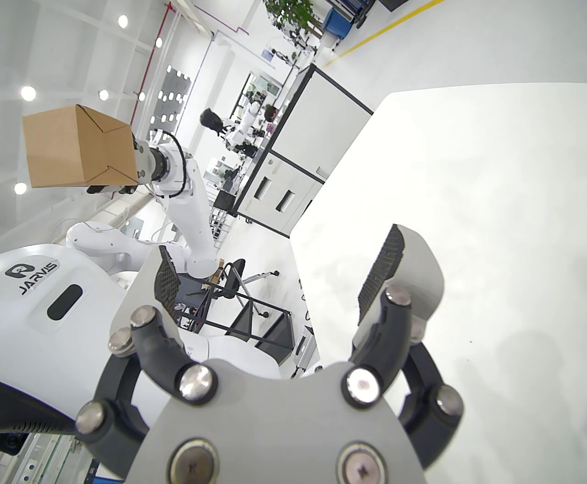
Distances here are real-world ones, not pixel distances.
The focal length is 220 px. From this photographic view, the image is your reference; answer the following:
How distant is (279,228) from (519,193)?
3.357 feet

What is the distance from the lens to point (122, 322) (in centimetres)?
8.0

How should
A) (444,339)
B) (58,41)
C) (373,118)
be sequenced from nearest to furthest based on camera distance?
1. (444,339)
2. (373,118)
3. (58,41)

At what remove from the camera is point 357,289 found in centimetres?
44.7

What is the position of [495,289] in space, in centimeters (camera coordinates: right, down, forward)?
(25.3, 6.6, 24.3)

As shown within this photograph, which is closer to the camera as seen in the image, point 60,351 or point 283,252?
point 60,351

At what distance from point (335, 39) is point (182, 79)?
449.7 cm

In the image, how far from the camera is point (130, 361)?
0.253ft

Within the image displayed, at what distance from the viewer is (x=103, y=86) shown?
4821 mm

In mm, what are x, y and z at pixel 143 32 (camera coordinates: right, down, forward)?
(-3403, -4972, 5066)

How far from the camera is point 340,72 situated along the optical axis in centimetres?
307.8

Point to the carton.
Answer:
[78,146]

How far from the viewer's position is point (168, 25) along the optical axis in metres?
5.370

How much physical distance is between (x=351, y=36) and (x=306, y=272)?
4271mm

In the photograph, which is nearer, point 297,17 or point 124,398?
point 124,398

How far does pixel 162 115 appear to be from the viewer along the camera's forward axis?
608.1cm

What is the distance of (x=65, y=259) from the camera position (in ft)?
1.197

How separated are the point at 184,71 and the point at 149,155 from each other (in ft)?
24.286
